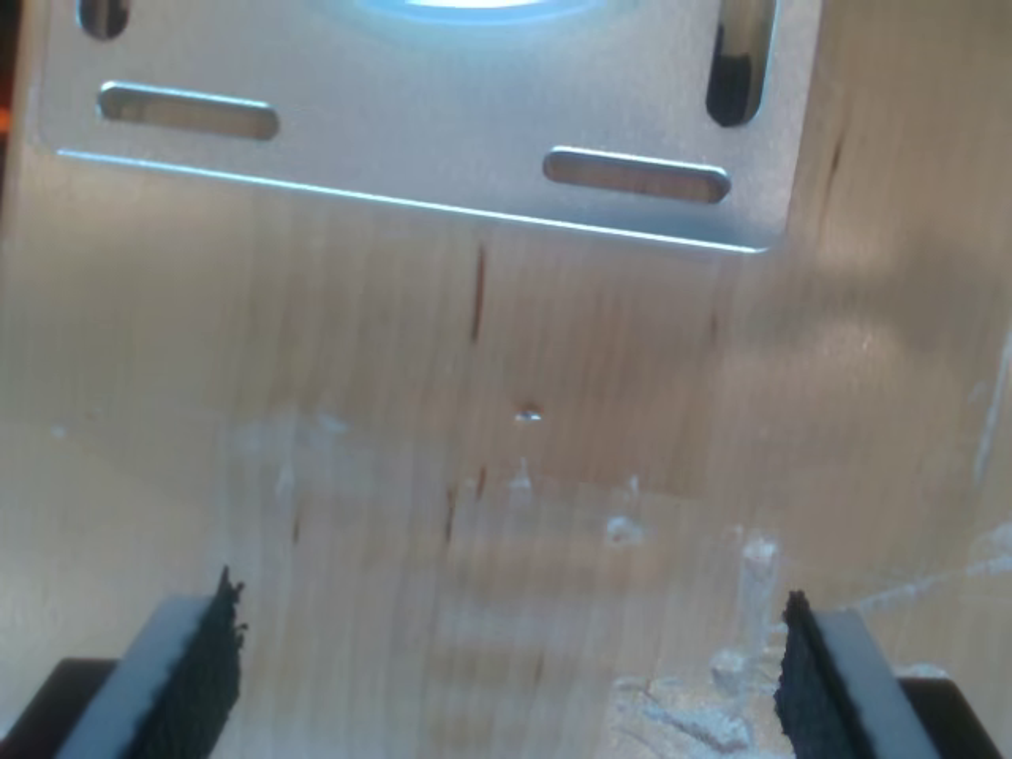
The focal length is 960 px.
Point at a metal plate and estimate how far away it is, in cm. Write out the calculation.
Location: (427, 143)
Edges: (35, 127), (800, 127)
Apparent size = 800 - 35 = 765 px
Actual size ~ 12.9 cm
Distance from the camera = focal length * actual size / apparent size = 960 * 12.9 / 765 = 16.2 cm
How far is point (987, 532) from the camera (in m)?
0.171
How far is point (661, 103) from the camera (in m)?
0.160
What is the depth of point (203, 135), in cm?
16.4
